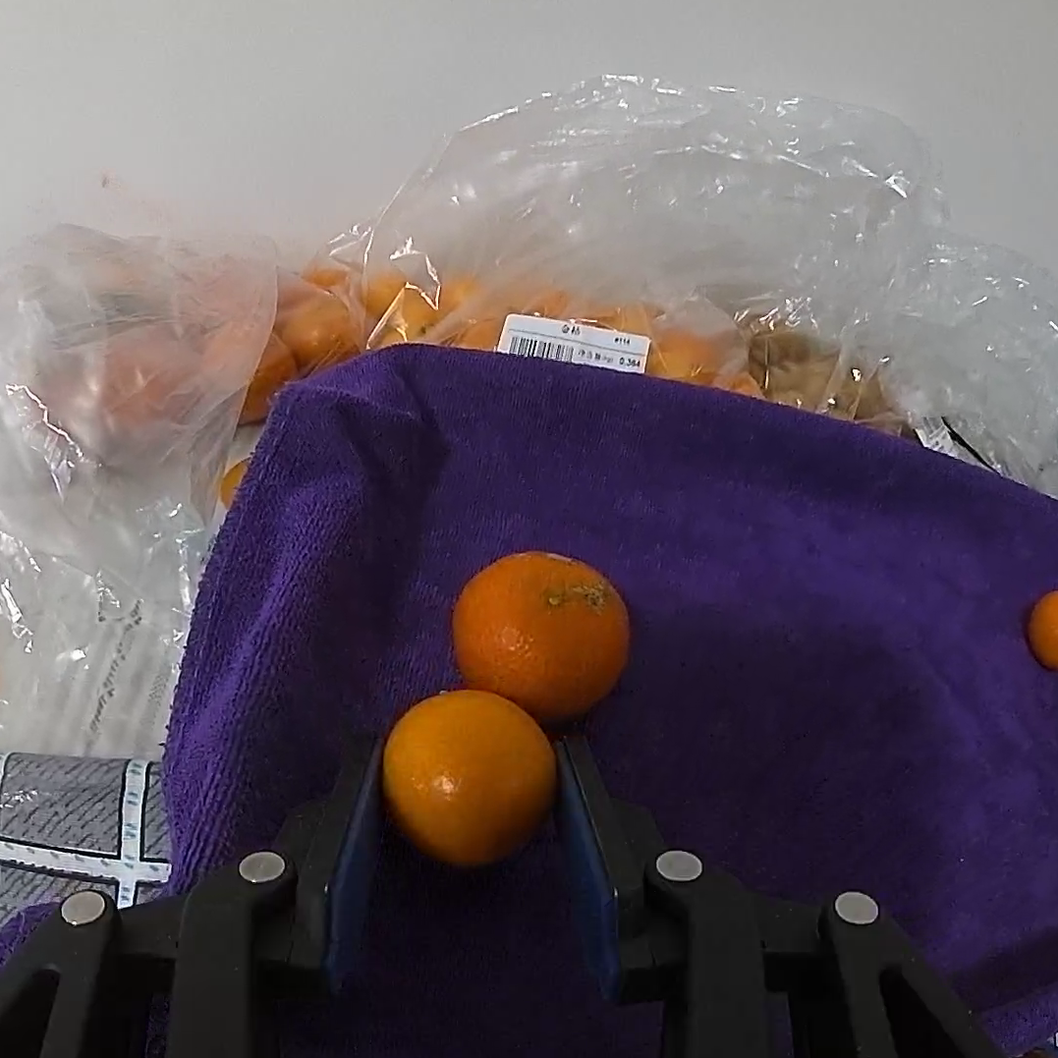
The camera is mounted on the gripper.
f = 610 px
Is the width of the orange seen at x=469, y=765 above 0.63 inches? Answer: yes
